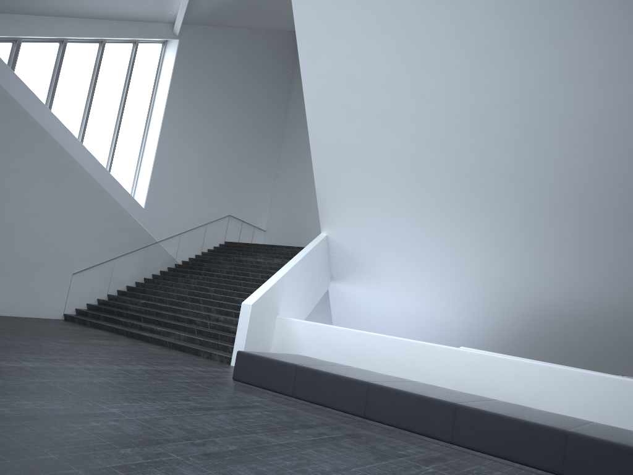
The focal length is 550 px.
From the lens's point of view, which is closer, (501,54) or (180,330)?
(501,54)

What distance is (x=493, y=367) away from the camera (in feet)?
31.6

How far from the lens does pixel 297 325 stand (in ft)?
40.8

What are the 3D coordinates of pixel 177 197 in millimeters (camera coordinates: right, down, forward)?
(-4881, -1402, 19280)

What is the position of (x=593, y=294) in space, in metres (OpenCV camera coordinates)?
(5.66, 1.16, 11.20)

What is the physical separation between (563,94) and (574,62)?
59 cm

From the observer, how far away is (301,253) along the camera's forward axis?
14715 millimetres

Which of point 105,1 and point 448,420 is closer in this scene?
point 448,420

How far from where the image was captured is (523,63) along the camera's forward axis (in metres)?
9.11

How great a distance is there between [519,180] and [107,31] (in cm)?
1198

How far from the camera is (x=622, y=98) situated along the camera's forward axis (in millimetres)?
8386

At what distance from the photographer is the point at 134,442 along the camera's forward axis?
4577mm

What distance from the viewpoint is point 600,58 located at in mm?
8235

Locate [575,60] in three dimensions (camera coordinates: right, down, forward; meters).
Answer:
(4.02, -2.74, 8.51)

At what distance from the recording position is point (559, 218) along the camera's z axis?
34.8 ft

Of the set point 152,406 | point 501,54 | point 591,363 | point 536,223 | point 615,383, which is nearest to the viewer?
point 152,406

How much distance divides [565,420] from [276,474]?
3664 mm

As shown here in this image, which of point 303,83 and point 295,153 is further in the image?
point 295,153

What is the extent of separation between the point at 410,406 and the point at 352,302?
12.1 metres

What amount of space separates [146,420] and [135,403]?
74cm

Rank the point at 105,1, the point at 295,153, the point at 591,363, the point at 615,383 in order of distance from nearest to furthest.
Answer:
1. the point at 615,383
2. the point at 591,363
3. the point at 105,1
4. the point at 295,153

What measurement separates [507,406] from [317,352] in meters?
5.82

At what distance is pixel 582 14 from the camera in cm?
802
